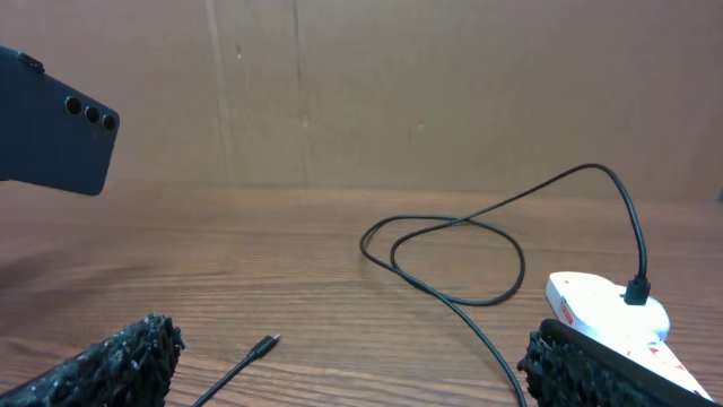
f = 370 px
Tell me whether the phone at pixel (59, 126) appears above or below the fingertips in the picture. above
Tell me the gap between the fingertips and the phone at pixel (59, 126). 288 mm
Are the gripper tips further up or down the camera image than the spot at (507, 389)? up
